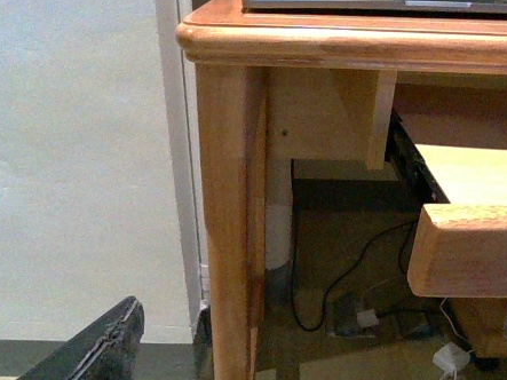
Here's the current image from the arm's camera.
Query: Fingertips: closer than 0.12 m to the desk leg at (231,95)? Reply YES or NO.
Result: NO
